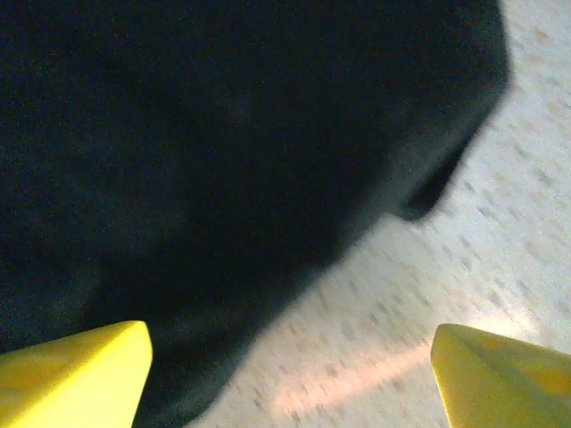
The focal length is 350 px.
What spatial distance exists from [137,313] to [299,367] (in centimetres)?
6.2

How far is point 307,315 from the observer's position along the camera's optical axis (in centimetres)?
12.4

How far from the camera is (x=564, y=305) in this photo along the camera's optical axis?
114 millimetres

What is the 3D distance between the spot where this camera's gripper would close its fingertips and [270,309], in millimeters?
30

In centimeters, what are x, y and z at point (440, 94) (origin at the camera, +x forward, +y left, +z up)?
(10.8, -4.9, 3.7)

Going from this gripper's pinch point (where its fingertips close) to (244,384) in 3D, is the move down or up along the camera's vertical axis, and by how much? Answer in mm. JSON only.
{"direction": "down", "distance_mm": 30}

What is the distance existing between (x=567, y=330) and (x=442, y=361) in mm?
60

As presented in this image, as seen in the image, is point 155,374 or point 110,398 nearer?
point 110,398

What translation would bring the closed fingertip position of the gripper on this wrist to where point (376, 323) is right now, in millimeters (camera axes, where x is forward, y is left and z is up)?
(28, -31, -4)

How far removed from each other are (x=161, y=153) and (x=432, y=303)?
0.107 metres

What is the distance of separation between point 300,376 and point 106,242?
85 mm

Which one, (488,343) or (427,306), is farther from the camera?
(427,306)

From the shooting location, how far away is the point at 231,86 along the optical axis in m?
0.115

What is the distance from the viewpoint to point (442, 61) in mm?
107

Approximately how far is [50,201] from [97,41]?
0.059 m

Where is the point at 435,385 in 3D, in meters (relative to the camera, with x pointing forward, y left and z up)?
(0.121, -0.053, -0.061)

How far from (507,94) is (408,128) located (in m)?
0.034

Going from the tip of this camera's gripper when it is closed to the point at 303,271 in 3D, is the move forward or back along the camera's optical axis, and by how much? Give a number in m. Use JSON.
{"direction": "forward", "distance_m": 0.026}

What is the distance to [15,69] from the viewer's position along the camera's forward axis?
0.121 meters

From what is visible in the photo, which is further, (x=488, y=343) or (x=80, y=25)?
(x=80, y=25)

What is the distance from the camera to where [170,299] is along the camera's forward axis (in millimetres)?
124

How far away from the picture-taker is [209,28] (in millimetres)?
113

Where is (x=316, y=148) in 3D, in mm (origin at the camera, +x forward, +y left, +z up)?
(114, -10, 21)

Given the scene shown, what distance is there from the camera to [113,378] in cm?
7.7

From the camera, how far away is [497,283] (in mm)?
116
